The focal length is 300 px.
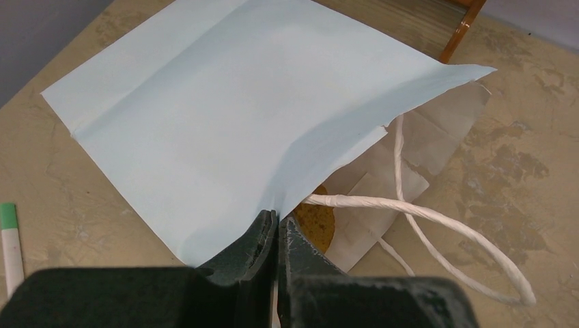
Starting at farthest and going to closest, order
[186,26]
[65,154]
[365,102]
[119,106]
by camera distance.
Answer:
[65,154] → [186,26] → [119,106] → [365,102]

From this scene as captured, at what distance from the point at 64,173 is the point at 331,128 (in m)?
0.319

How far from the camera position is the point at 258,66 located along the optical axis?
222 millimetres

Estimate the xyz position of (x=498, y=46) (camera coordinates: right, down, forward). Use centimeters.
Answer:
(27.3, -16.1, 38.9)

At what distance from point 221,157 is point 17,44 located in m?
0.385

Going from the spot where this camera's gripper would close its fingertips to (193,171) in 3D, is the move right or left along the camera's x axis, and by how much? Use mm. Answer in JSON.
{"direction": "left", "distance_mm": 61}

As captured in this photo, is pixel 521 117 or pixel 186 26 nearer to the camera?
pixel 186 26

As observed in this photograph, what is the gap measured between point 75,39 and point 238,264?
1.519 ft

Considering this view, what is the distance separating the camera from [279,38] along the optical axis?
22.8cm

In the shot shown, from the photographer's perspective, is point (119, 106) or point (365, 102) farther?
point (119, 106)

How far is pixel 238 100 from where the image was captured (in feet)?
0.701

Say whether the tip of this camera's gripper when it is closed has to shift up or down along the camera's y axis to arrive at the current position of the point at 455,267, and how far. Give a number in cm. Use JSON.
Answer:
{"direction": "down", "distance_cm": 7.8}

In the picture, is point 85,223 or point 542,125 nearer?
point 85,223

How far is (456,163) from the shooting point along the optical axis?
0.335 m

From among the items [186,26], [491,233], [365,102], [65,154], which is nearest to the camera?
[365,102]

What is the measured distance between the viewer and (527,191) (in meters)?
0.324

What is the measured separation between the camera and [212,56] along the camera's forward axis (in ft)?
0.761

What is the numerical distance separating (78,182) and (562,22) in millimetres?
635

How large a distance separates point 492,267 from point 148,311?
0.357 meters

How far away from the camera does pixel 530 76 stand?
373mm

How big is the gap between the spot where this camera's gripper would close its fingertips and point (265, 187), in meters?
0.038

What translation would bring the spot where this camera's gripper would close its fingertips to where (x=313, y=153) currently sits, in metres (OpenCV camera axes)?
(0.018, -0.032, 0.019)

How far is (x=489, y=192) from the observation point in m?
0.323

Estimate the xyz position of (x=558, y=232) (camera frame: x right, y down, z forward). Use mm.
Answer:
(282, 70, 309)

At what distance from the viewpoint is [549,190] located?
324 millimetres

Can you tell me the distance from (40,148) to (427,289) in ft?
1.433

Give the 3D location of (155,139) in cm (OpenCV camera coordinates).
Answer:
(-10.0, -2.0, 21.1)
